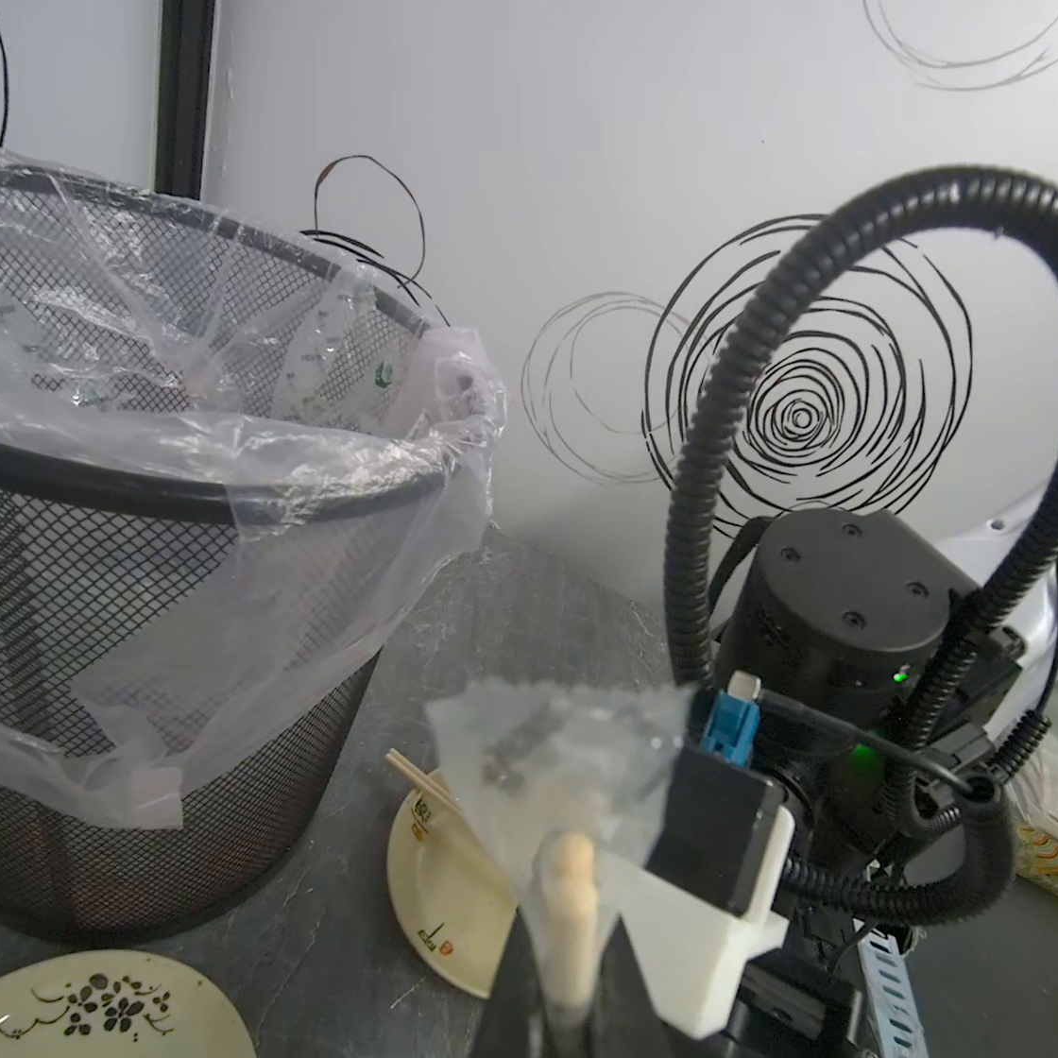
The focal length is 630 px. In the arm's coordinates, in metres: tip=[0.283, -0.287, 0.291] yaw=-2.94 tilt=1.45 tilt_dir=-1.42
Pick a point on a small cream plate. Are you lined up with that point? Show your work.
Small cream plate: pixel (100, 1041)
Where the gripper would land, going straight down: below the image
Offset right in the image ≈ -0.103 m
Offset up in the image ≈ 0.072 m
Image right, in the arm's axes = (cos(yaw), sin(yaw)) = (cos(-2.94), sin(-2.94)) = (-0.980, -0.200)
Image up, in the arm's axes = (-sin(yaw), cos(yaw)) = (0.200, -0.980)
Move = offset right · image right + offset up · image up = -0.103 · (-0.980, -0.200) + 0.072 · (0.200, -0.980) = (0.115, -0.050) m
Goal = tip + move = (0.283, -0.287) + (0.115, -0.050) = (0.398, -0.337) m
Length of the move = √(0.115² + (-0.050)²) = 0.125 m
Lined up (within 0.02 m)? 0.125 ≥ 0.02, so no
